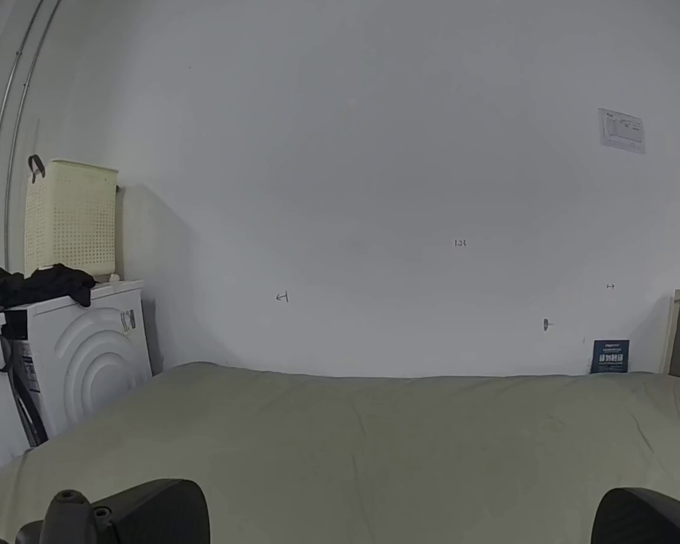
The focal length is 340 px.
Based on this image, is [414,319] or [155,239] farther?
[155,239]

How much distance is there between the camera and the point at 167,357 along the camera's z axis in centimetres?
140.6

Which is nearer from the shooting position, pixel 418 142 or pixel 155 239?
pixel 418 142

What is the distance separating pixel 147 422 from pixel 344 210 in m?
0.91

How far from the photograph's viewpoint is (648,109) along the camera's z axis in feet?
3.05

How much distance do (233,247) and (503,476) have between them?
117.3cm

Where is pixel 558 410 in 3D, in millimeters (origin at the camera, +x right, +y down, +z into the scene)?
(589, 366, 744)

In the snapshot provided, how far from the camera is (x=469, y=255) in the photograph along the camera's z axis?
3.695 feet

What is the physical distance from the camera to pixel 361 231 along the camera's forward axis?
3.941ft

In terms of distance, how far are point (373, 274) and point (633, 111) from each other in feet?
4.16

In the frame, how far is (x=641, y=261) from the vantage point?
97.9cm

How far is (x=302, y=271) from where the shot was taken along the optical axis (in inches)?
49.26

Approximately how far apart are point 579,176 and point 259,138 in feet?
3.95

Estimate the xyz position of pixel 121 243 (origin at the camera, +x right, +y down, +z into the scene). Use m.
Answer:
(-1.027, -0.168, 1.431)

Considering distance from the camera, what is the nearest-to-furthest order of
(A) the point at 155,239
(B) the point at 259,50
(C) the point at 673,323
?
1. (C) the point at 673,323
2. (B) the point at 259,50
3. (A) the point at 155,239

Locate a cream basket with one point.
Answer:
[71, 215]

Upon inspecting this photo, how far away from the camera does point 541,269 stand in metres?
1.07

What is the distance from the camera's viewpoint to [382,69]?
115.8 cm
